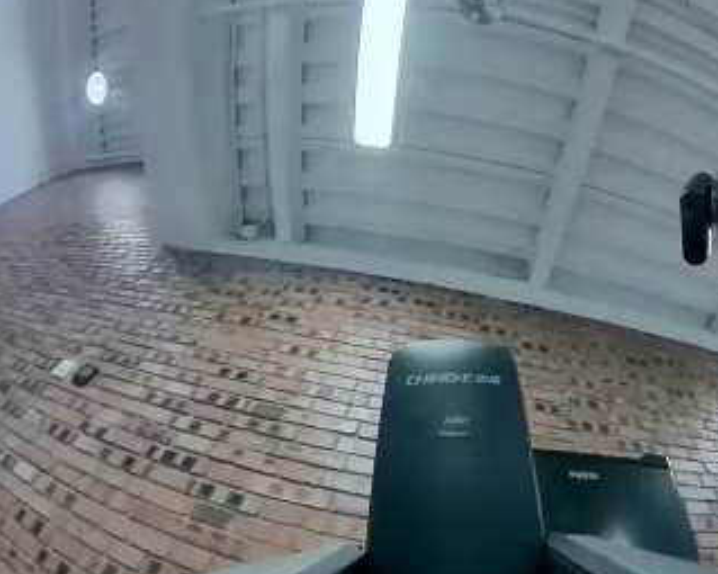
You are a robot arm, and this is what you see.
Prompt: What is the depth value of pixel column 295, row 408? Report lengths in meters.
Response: 1.063

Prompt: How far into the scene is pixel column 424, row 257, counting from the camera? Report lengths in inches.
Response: 86.7

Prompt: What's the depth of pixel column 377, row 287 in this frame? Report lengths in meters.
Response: 1.733

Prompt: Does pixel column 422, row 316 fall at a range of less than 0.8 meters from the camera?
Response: nope

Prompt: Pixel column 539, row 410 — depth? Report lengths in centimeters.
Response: 101.5

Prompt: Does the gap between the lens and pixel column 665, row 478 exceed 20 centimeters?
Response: yep

